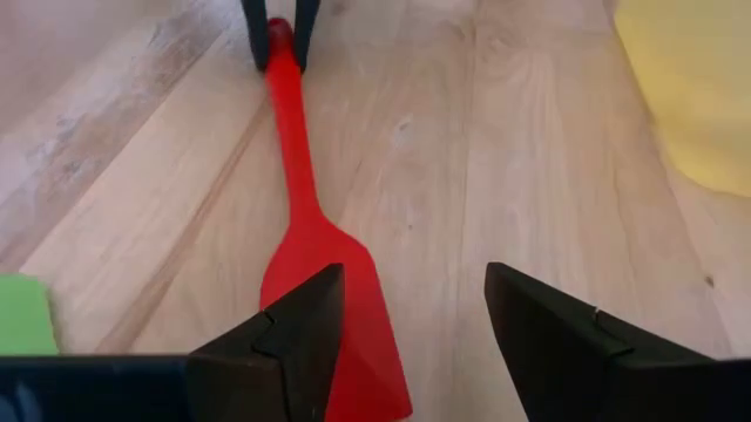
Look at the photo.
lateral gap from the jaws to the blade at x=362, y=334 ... 15 mm left.
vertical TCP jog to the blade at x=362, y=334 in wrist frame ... 20 mm down.
